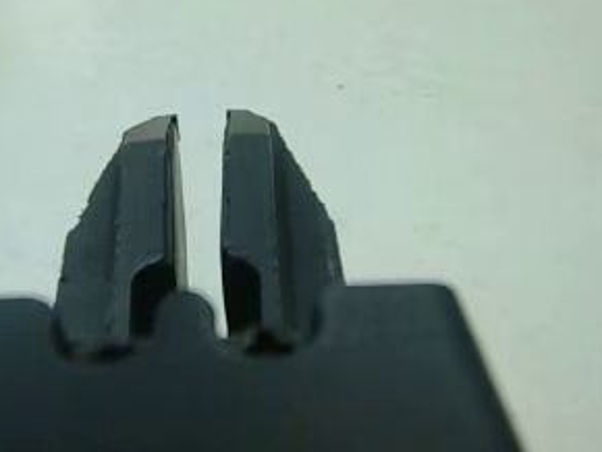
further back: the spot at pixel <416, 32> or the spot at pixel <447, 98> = the spot at pixel <416, 32>
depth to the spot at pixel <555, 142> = 25.6 cm
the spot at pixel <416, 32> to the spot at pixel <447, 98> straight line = 6.5 cm
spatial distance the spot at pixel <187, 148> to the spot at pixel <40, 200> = 5.9 cm
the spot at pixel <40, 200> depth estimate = 20.4 cm
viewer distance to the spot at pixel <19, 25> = 30.0 cm
